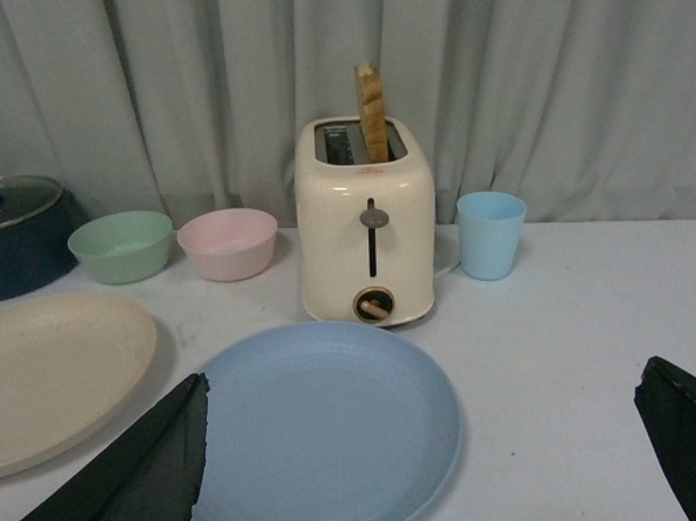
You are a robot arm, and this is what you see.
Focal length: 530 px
Could you check which is nearer to the camera, the surface at (382,468) or the surface at (463,397)?

the surface at (382,468)

Could you check which is nearer to the camera, the surface at (169,226) or the surface at (162,328)?

the surface at (162,328)

camera to the surface at (149,267) distance pls

62.3 centimetres

What's the range from the camera to the surface at (287,84)?

61.6 centimetres

